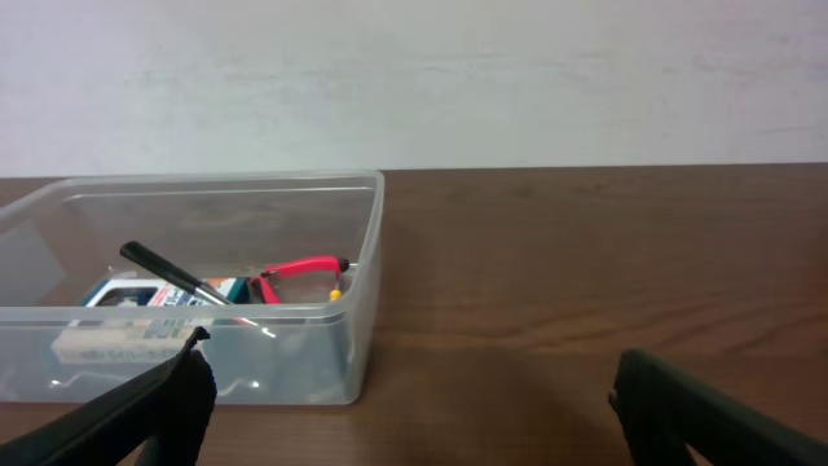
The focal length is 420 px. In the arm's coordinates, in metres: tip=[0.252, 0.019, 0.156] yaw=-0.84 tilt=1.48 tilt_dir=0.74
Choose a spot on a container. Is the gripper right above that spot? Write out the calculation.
Container: at (228, 224)
Spot straight below the gripper: below the image
Gap right in the image ~ -0.189 m
Gap up in the image ~ 0.292 m
Image right, in the arm's axes = (cos(yaw), sin(yaw)) = (cos(-0.84), sin(-0.84)) = (0.667, -0.745)
Image up, in the arm's axes = (-sin(yaw), cos(yaw)) = (0.745, 0.667)
Move = gap right * image right + gap up * image up = -0.189 * (0.667, -0.745) + 0.292 * (0.745, 0.667) = (0.091, 0.336) m
New position = tip + move = (0.252, 0.019) + (0.091, 0.336) = (0.343, 0.355) m
Length of the move = sqrt(0.091**2 + 0.336**2) = 0.348 m
Lined up (within 0.02 m)? 0.348 >= 0.02, so no
